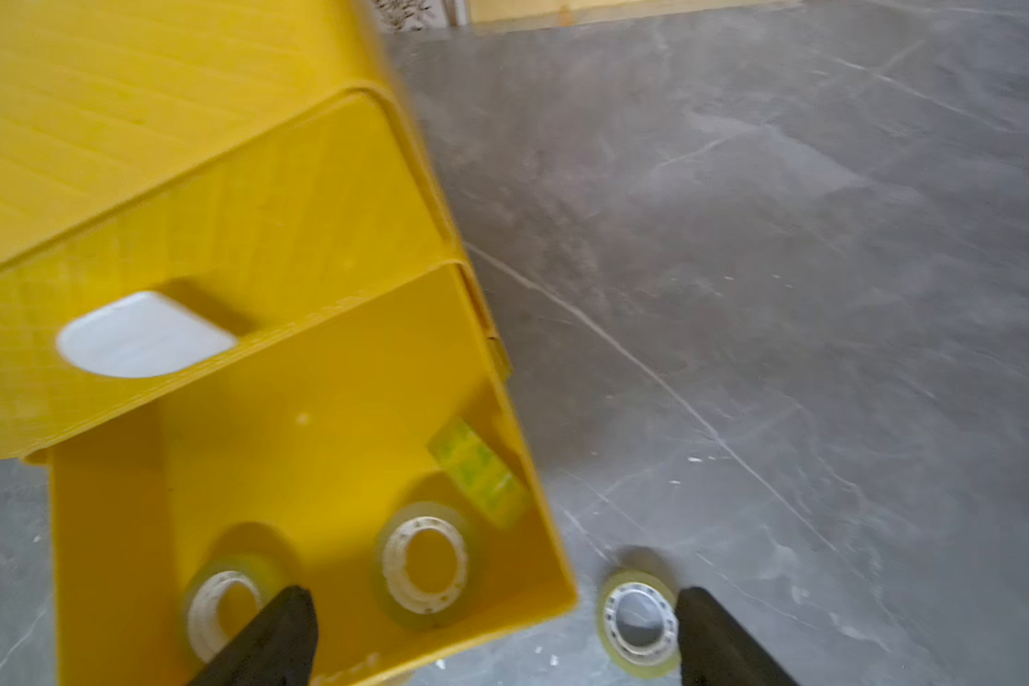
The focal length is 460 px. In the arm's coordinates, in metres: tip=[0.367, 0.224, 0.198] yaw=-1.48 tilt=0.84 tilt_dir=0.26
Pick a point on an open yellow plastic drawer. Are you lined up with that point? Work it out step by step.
Open yellow plastic drawer: at (110, 538)
Going straight down, the gripper lands at: (550, 564)
Offset right in the picture ~ -0.179 m
Offset up in the picture ~ 0.011 m
Picture right, in the arm's axes = (cos(yaw), sin(yaw)) = (cos(-1.48), sin(-1.48)) = (0.091, -0.996)
Picture up, in the arm's axes = (-sin(yaw), cos(yaw)) = (0.996, 0.091)
Move = offset right * picture right + offset up * picture up = -0.179 * (0.091, -0.996) + 0.011 * (0.996, 0.091) = (-0.005, 0.179) m
Target = tip + move = (0.367, 0.224) + (-0.005, 0.179) = (0.362, 0.403) m
Length of the move = sqrt((-0.005)**2 + 0.179**2) = 0.179 m
Lined up (within 0.02 m)? 0.179 >= 0.02, so no
